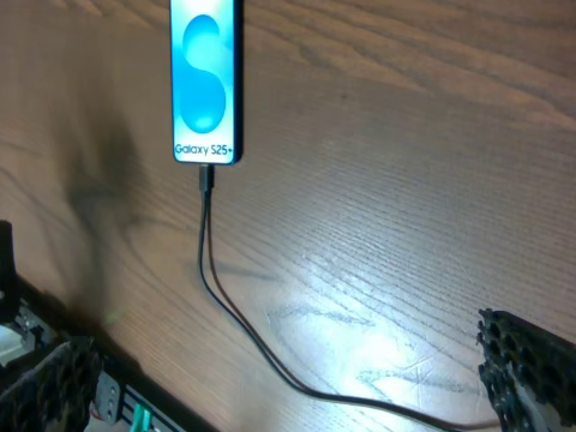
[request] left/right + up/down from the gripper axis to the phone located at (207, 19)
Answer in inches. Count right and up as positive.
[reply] -2.3, 3.3
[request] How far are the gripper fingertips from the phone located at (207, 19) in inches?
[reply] 12.5
